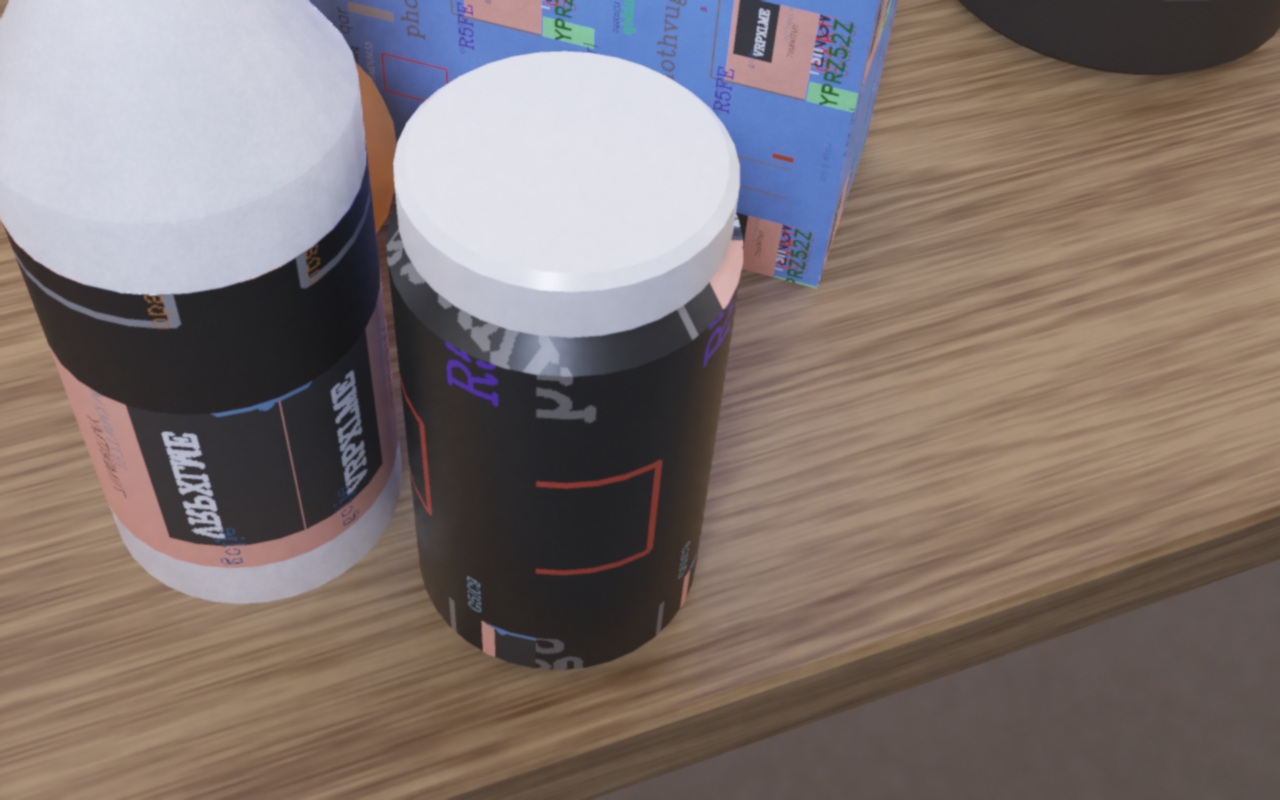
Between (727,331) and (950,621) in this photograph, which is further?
(950,621)

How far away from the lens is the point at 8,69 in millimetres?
252

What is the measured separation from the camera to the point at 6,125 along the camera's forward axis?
25.4cm

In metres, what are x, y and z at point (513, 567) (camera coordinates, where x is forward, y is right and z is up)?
(0.303, -0.025, -0.033)

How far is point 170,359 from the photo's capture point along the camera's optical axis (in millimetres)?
279

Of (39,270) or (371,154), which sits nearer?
(39,270)

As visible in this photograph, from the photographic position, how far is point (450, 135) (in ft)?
0.856

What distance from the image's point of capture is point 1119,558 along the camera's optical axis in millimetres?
367

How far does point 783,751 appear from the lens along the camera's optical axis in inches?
42.12

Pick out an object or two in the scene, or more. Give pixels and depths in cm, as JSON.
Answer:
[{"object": "jar", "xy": [562, 348], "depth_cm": 25.5}]

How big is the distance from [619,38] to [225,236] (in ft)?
0.469

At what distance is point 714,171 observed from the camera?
0.259 m

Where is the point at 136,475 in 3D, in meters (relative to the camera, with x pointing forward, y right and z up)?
(0.313, -0.102, -0.015)

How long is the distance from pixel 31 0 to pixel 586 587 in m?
0.147

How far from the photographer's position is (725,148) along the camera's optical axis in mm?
263

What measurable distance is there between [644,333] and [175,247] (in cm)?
8.0

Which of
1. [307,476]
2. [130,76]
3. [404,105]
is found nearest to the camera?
[130,76]

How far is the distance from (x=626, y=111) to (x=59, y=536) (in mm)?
178
